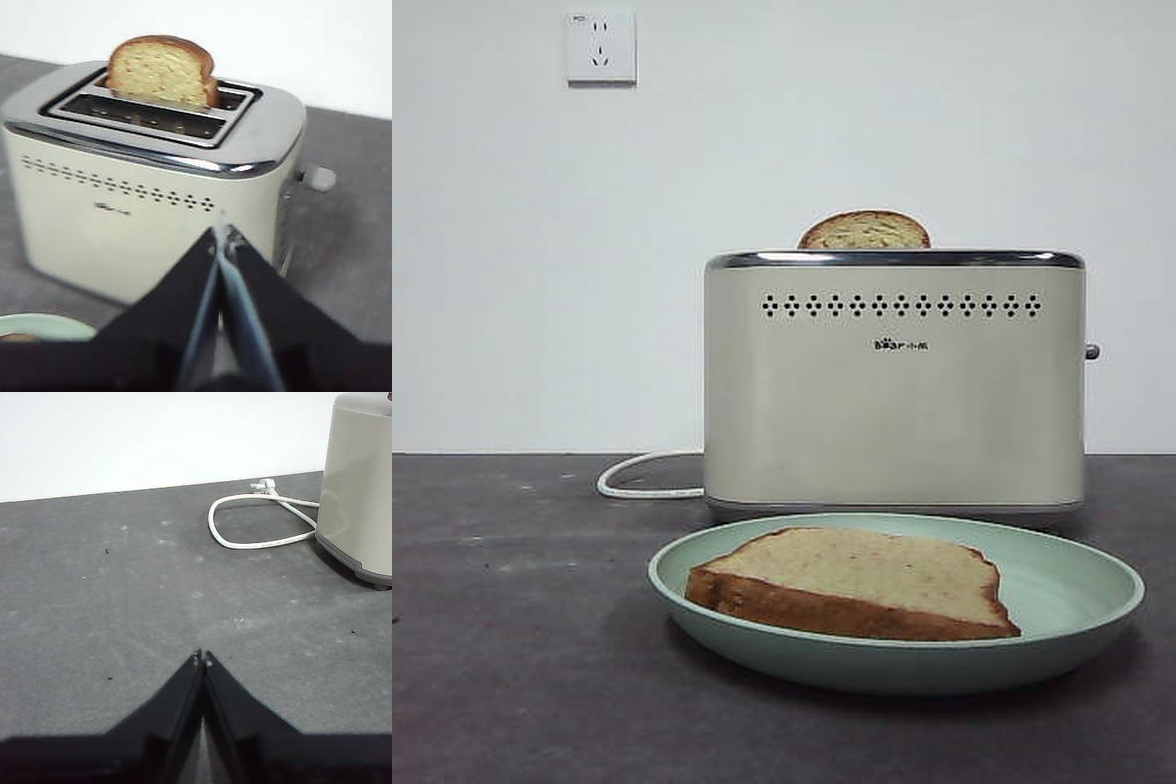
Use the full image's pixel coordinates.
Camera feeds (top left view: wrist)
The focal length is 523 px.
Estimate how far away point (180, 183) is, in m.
0.375
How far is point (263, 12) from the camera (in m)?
0.798
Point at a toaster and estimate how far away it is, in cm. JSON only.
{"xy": [144, 189], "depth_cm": 38.8}
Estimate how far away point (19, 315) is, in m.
0.437
